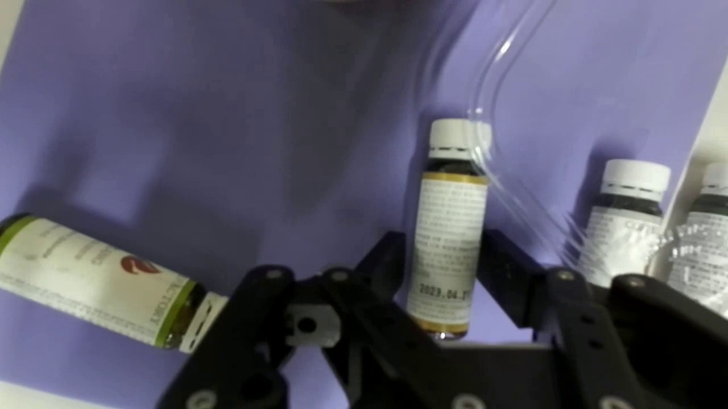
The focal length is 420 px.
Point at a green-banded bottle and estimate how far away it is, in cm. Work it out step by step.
Position in the image: (102, 278)
Edge pixels: (89, 322), (119, 249)
Size in pixels = √((119 − 89)² + (322 − 249)²) = 79 px
True size ≈ 2.4 cm
Distance from the camera = focal length × true size / size in pixels = 420 × 2.4 / 79 = 12.8 cm
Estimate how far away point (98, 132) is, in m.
0.15
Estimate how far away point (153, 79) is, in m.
0.15
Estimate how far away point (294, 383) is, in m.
0.10
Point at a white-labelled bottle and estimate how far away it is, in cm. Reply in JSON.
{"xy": [446, 249], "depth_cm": 14.7}
